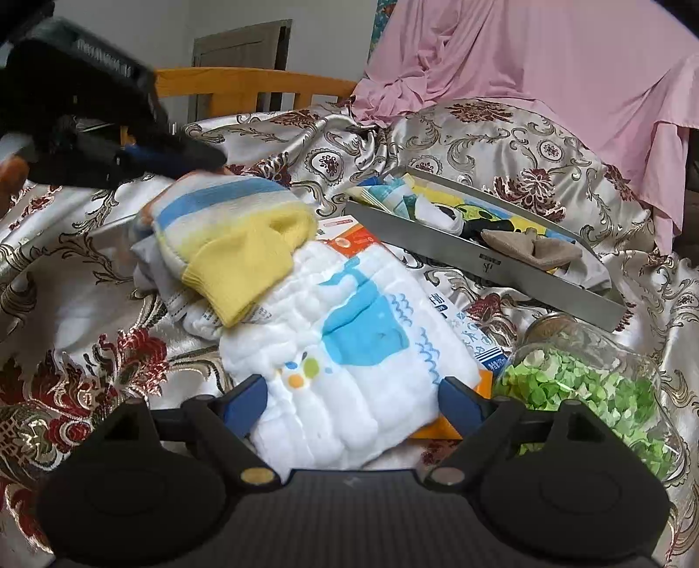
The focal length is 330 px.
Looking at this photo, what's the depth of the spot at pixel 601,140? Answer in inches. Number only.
26.4
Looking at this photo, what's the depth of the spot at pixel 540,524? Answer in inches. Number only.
1.5
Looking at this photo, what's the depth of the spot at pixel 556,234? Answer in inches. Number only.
18.8
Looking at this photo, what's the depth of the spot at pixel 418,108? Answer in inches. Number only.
32.2
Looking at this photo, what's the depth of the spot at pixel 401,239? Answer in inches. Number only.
13.6
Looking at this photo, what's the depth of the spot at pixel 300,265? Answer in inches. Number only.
7.4
